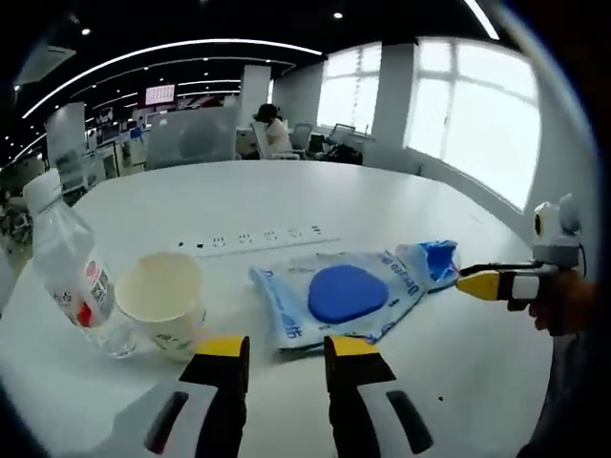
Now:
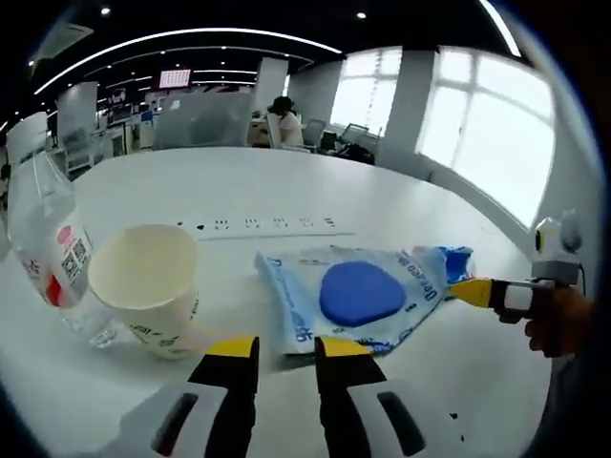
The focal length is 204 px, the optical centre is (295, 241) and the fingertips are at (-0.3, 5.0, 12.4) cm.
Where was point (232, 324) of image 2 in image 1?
[233, 329]
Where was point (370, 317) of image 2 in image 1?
[354, 314]
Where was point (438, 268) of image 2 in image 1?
[420, 264]
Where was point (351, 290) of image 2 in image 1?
[336, 292]
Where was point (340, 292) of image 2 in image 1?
[326, 294]
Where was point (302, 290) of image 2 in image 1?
[291, 295]
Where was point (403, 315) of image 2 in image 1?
[386, 310]
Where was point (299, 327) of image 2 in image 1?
[289, 327]
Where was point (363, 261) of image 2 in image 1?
[347, 265]
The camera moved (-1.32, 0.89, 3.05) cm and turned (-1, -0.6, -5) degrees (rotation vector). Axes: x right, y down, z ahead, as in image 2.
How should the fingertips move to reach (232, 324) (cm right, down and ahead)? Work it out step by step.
Match in image 1: (233, 329)
Lens distortion: small
Corrected for the turn = (233, 329) rotated by (1, 0.6, 5) degrees = (229, 319)
Shift in y = 319 − 324 = -5 px, too small to triangulate
Estimated depth ≈ 16.7 cm
Right of the camera ≈ -5.7 cm
Down from the camera ≈ 7.5 cm
From the fingertips = (right, down, depth) − fingertips = (-5.7, 7.5, 16.7) − (-0.3, 5.0, 12.4) = (-5.4, 2.5, 4.3) cm
Would the fingertips close on that exact spot? no
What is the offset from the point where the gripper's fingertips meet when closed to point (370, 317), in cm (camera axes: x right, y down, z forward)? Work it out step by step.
Match in image 1: (354, 314)
Lens distortion: too large to triangulate
Estimated depth ≈ 18.1 cm
Right of the camera ≈ 7.4 cm
Down from the camera ≈ 7.4 cm
From the fingertips = (right, down, depth) − fingertips = (7.4, 7.4, 18.1) − (-0.3, 5.0, 12.4) = (7.7, 2.4, 5.7) cm
Would the fingertips close on that exact spot? no
